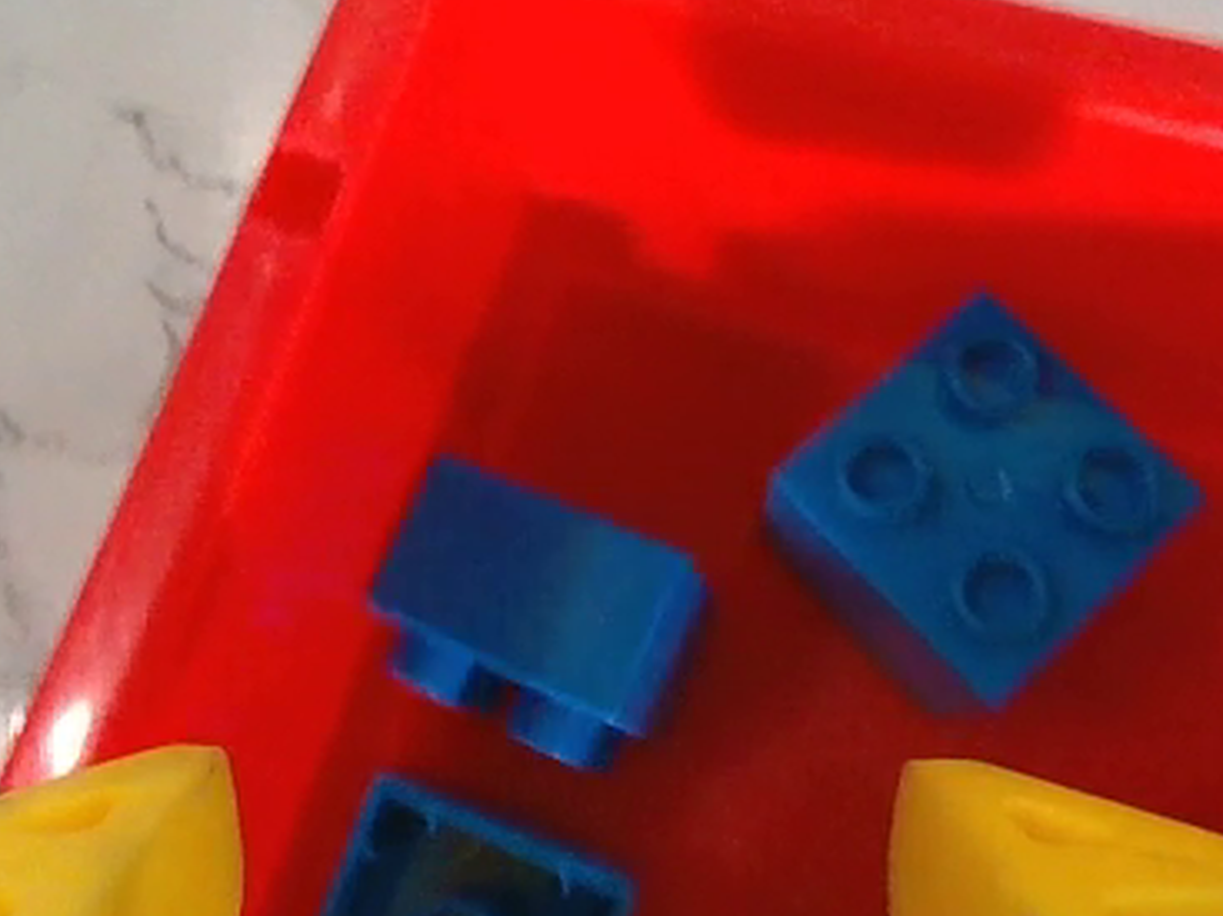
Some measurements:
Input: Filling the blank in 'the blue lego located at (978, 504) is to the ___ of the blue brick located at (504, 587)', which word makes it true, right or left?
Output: right
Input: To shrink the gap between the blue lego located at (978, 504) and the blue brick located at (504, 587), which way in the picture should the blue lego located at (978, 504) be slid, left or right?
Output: left
